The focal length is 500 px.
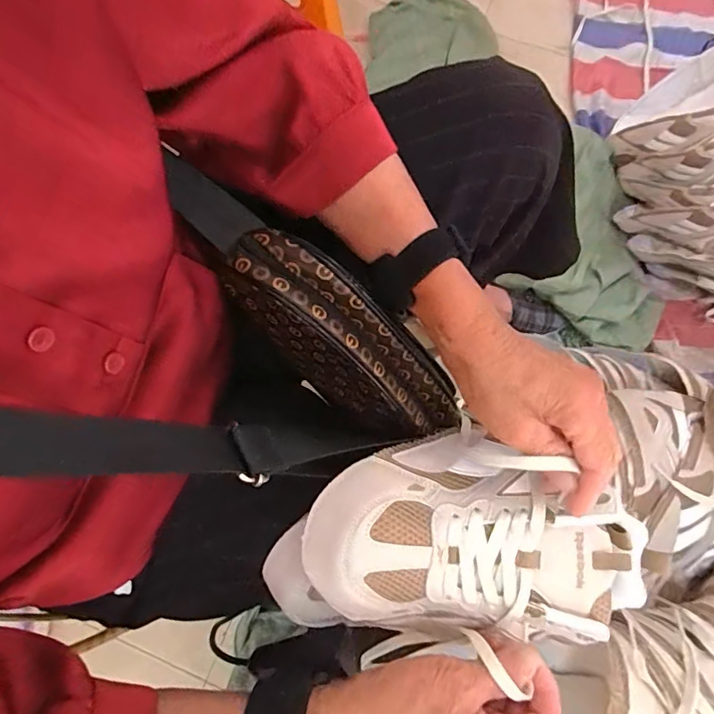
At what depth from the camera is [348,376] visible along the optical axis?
36.6 centimetres

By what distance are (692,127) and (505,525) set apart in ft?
2.357

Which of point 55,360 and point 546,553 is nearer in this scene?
point 55,360

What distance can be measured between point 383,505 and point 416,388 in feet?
0.304

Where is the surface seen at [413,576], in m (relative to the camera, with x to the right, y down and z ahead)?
(0.035, 0.136, 0.308)

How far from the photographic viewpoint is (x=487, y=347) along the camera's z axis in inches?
11.06

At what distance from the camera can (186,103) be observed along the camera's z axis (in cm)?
28.5

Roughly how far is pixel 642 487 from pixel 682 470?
0.129 ft

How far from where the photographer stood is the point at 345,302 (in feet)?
1.036

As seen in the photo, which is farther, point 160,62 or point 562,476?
point 562,476

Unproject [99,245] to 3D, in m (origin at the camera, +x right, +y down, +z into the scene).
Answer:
(-0.125, -0.054, 0.240)

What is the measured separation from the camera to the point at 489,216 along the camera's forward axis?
0.408 m

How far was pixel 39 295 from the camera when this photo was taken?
22.4cm

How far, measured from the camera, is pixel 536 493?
0.324 meters

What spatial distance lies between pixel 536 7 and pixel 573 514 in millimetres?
1171

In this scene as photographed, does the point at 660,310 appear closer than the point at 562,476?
No

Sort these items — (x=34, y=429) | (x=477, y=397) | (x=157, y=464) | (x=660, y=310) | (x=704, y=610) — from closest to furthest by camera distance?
(x=34, y=429) → (x=157, y=464) → (x=477, y=397) → (x=704, y=610) → (x=660, y=310)

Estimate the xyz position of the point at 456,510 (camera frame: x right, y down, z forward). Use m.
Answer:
(0.064, 0.099, 0.319)

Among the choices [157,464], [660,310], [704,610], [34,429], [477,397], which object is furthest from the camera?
[660,310]

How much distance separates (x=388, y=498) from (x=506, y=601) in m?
0.103

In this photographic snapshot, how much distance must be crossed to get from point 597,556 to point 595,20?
1.167 meters

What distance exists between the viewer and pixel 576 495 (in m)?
0.301

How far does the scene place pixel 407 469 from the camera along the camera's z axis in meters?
0.332
